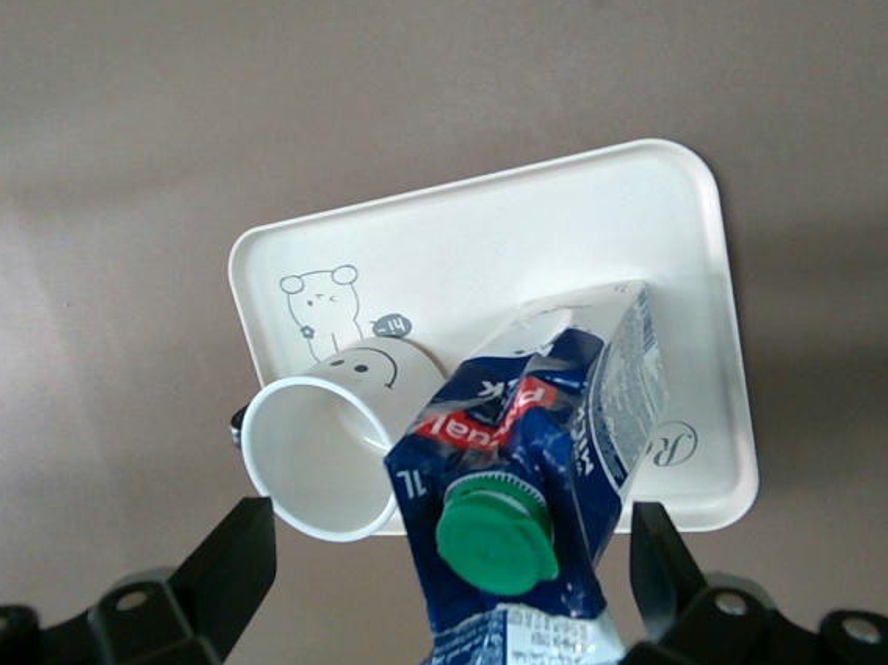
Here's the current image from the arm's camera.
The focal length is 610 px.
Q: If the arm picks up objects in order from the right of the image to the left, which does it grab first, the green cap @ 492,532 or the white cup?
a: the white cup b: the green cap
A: b: the green cap
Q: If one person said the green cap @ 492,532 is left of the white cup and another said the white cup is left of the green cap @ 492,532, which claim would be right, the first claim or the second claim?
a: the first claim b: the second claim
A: b: the second claim
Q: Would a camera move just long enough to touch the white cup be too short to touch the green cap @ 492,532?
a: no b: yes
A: a: no
